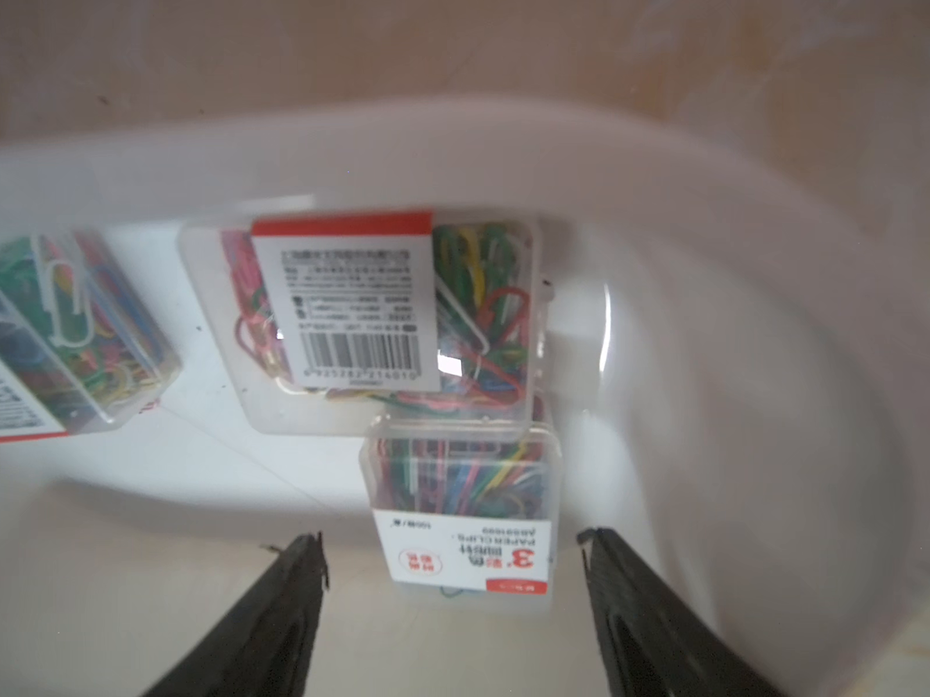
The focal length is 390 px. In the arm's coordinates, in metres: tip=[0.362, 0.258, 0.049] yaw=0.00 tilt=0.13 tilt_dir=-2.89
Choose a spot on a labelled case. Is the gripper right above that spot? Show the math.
Labelled case: pixel (26, 337)
Spot straight below the gripper: (458, 520)
Gap right in the image ≈ -0.111 m
Gap up in the image ≈ 0.043 m
Image right, in the arm's axes = (cos(yaw), sin(yaw)) = (cos(0.00), sin(0.00)) = (1.000, 0.000)
Image up, in the arm's axes = (-sin(yaw), cos(yaw)) = (0.000, 1.000)
Move = gap right · image right + gap up · image up = -0.111 · (1.000, 0.000) + 0.043 · (0.000, 1.000) = (-0.111, 0.043) m
New position = tip + move = (0.362, 0.258) + (-0.111, 0.043) = (0.251, 0.301) m
Length of the move = √((-0.111)² + 0.043²) = 0.119 m
Lined up (within 0.02 m)? 0.119 ≥ 0.02, so no
